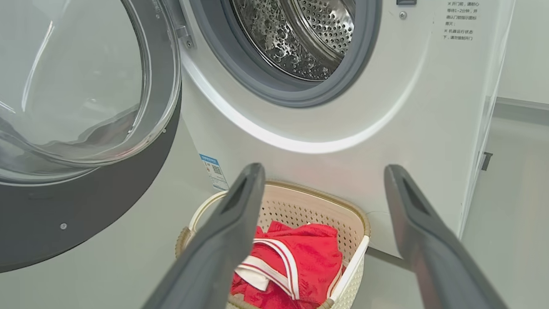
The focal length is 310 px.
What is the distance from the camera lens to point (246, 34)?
56.8 cm

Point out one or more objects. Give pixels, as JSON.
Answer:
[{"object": "drum", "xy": [294, 2]}, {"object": "grey rubber ring", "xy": [366, 45]}]

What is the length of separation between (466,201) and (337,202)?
0.661 ft

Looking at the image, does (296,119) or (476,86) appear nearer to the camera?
(476,86)

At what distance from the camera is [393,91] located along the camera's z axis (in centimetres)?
38.8

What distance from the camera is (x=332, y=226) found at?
1.739 feet

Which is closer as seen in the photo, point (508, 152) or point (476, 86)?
point (476, 86)

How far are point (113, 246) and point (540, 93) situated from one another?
1.175 m

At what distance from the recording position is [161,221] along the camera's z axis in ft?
2.668

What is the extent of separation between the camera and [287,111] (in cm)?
52.1

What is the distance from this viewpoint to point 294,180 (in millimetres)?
574

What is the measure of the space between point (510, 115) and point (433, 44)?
777 mm

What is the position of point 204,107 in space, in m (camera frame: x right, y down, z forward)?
(-0.134, -0.089, 0.619)

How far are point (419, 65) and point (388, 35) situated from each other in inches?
2.13

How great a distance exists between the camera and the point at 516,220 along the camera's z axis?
56.9 cm

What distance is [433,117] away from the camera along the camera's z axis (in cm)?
35.9

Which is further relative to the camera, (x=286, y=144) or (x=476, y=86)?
(x=286, y=144)

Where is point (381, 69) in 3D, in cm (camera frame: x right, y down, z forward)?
(13.8, -11.0, 39.0)
